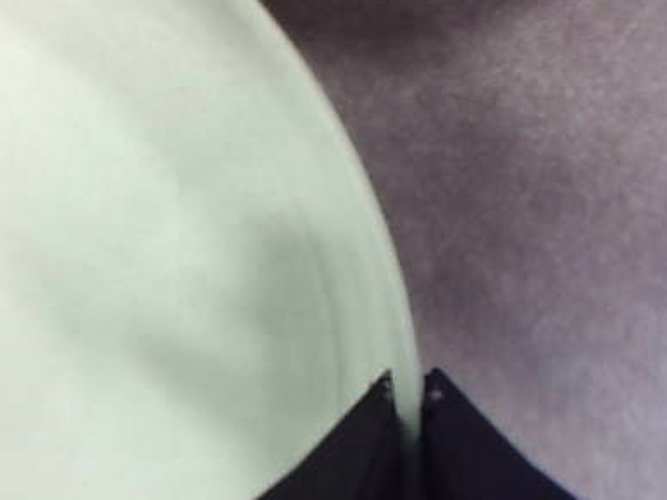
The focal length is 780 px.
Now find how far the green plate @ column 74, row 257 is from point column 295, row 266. 5.6cm or so.
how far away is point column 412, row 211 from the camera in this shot 19.9cm or so.
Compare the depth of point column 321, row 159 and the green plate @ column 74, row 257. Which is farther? The green plate @ column 74, row 257, by depth.
